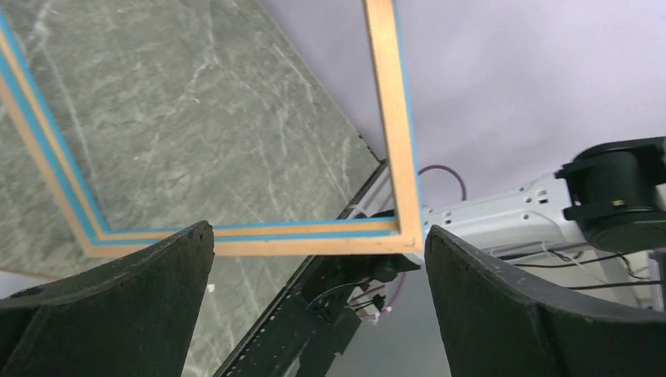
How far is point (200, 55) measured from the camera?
1.797 ft

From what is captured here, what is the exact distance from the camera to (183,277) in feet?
0.387

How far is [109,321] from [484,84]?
654 mm

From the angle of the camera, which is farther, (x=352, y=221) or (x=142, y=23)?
(x=142, y=23)

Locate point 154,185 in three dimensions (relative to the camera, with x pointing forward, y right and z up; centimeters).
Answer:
(43.6, -21.8, 0.4)

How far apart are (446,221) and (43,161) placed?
1.373 feet

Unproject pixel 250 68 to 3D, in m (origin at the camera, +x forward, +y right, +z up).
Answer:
(0.606, -0.140, 0.204)

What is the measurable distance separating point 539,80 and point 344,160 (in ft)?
1.156

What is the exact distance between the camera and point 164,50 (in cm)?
50.9

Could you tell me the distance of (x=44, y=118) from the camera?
1.052 feet

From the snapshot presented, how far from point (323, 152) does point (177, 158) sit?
0.867 feet

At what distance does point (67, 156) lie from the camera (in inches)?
13.28

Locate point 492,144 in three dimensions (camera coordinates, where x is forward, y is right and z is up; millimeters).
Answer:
(666, 299, 82)

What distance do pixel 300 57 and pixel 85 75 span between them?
0.380m

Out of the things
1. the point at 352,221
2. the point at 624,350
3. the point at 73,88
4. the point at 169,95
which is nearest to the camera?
the point at 624,350

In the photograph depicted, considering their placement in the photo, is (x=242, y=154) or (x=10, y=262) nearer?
(x=10, y=262)

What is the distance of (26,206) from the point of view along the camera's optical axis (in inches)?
13.72

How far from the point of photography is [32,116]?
0.312m

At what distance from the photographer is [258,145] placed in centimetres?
56.1

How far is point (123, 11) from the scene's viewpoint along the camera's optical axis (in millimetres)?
488

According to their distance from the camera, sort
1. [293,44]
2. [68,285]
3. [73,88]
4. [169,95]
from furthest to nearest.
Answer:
[293,44] → [169,95] → [73,88] → [68,285]

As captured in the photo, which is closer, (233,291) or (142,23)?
(233,291)

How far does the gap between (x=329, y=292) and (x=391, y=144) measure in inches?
14.04
